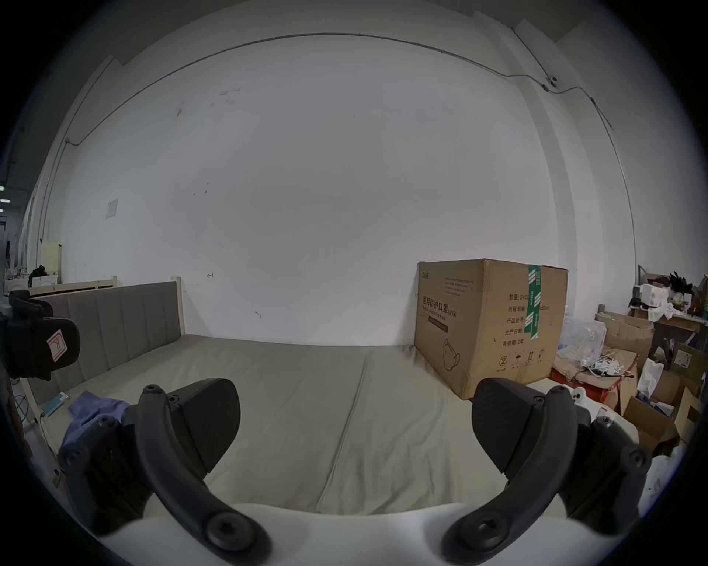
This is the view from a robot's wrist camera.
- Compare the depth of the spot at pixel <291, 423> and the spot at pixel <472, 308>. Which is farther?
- the spot at pixel <472, 308>
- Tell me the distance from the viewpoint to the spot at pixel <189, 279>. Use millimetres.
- 1086 mm
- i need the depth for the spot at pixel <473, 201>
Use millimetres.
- 1147 mm
